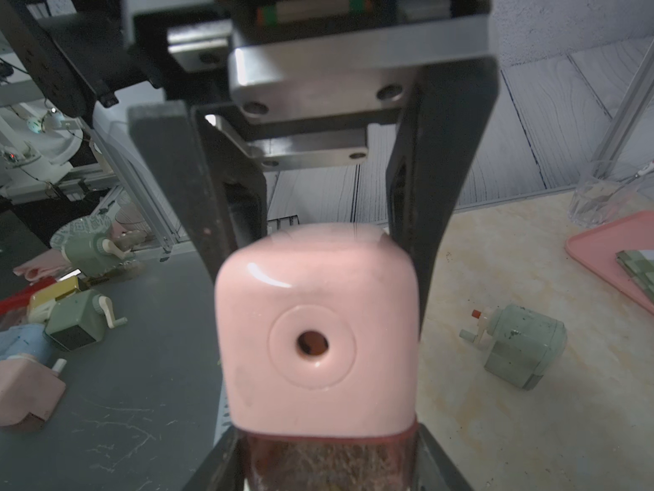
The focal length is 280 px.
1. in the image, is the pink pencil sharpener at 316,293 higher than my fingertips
Yes.
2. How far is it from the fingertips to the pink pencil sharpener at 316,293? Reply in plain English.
The pink pencil sharpener at 316,293 sits 0.052 meters from the gripper's fingertips.
